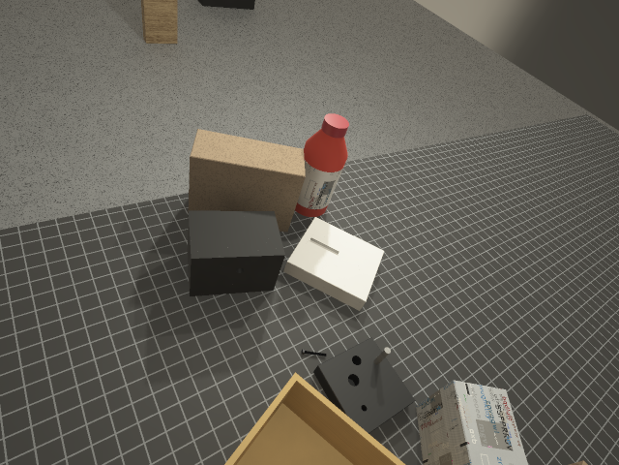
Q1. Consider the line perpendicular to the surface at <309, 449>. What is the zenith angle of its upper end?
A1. 0 degrees.

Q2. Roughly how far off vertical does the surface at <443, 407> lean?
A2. 0 degrees.

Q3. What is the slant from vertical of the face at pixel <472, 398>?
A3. 90 degrees.

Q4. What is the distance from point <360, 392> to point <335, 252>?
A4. 0.166 m.

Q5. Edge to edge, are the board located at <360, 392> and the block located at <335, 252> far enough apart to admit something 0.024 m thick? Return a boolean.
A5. True

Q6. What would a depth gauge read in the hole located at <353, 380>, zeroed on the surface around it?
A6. 0.012 m.

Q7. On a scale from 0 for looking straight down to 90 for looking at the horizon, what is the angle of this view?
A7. 45 degrees.

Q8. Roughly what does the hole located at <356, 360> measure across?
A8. 0.010 m.

